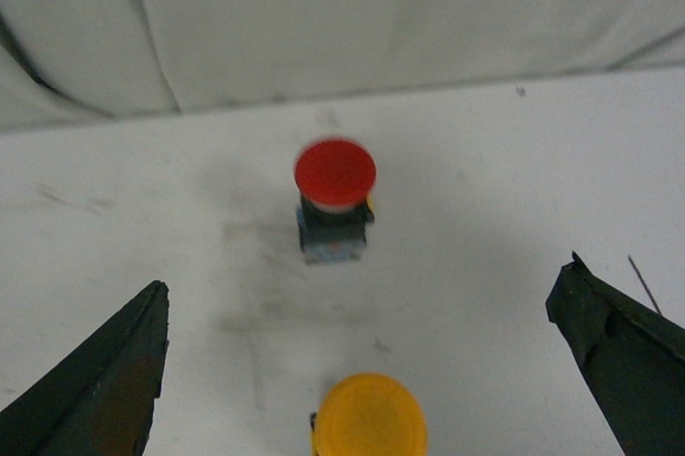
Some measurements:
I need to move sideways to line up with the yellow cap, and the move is 0.014 m right.
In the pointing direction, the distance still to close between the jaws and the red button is 0.116 m.
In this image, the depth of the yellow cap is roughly 0.162 m.
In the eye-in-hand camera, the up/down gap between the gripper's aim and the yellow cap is 0.083 m down.
